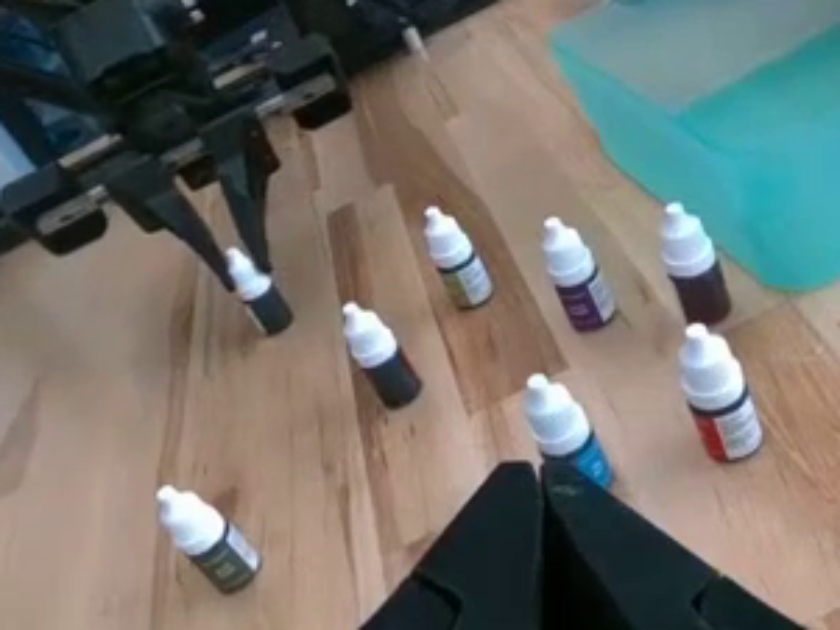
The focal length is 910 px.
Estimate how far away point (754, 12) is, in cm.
46.0
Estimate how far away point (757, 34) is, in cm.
46.6
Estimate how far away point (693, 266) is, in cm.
32.1
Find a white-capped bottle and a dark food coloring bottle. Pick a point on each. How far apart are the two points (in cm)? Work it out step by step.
White-capped bottle: at (459, 266), depth ≈ 39.7 cm
Dark food coloring bottle: at (378, 355), depth ≈ 36.3 cm
Gap across the image ≈ 5.0 cm
Depth gap = 39.7 − 36.3 = 3.4 cm
Total distance = √(gap across the image² + depth gap²) = √(5.0² + 3.4²) = 6.0 cm
